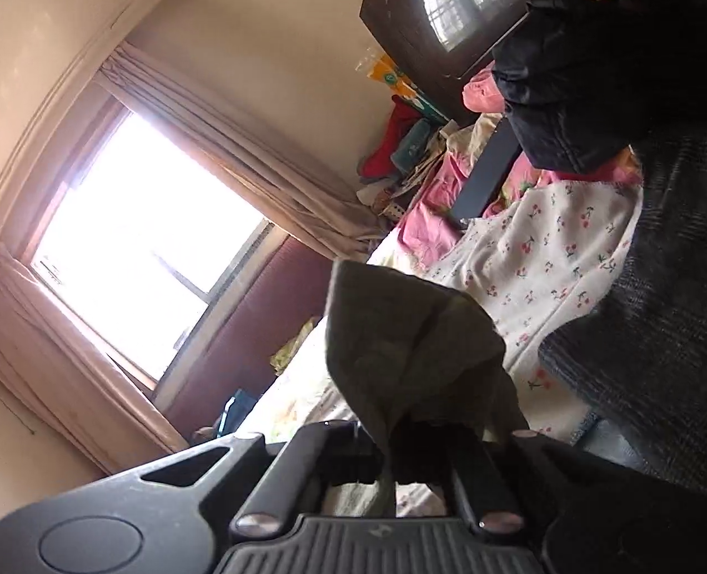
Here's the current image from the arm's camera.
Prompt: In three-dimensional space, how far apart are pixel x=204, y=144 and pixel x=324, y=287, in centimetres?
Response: 102.9 centimetres

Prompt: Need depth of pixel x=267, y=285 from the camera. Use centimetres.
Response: 220.5 centimetres

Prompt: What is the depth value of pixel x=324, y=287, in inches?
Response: 84.9 inches

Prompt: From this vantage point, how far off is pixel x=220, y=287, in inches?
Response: 92.4 inches

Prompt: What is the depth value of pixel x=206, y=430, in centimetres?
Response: 202.3 centimetres

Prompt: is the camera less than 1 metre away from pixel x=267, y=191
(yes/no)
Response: no

